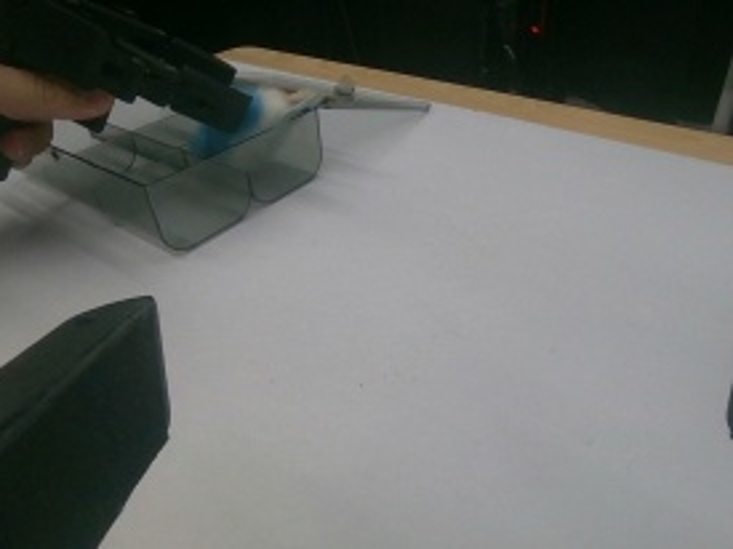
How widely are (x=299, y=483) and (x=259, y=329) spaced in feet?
0.277

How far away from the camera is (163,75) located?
0.293 m

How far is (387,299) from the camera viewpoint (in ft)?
0.886

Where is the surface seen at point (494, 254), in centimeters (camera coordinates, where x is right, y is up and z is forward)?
(6.5, 1.0, 29.4)

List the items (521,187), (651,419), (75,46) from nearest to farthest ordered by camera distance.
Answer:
(651,419) → (75,46) → (521,187)

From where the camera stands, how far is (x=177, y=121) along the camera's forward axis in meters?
0.420

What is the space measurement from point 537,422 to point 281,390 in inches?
3.83

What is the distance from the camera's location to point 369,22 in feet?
5.761

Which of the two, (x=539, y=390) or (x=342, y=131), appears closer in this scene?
(x=539, y=390)

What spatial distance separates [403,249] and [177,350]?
0.123m

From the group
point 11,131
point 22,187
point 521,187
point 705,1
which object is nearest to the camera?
point 11,131

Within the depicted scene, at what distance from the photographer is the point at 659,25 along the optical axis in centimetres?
161.0

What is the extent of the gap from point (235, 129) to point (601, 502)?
0.868 feet

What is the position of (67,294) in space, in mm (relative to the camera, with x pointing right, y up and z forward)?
(-148, -10, 290)

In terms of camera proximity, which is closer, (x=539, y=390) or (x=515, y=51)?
(x=539, y=390)

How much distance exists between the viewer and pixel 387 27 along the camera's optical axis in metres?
1.779

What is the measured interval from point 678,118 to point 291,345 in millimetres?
1774

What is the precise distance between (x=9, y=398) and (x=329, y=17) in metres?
1.706

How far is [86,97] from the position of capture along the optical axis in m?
0.296

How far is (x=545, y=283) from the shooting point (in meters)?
0.272

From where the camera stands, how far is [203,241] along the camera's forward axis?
0.323m

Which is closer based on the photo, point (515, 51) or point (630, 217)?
point (630, 217)

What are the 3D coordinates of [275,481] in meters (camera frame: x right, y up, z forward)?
(-0.030, -0.069, 0.195)
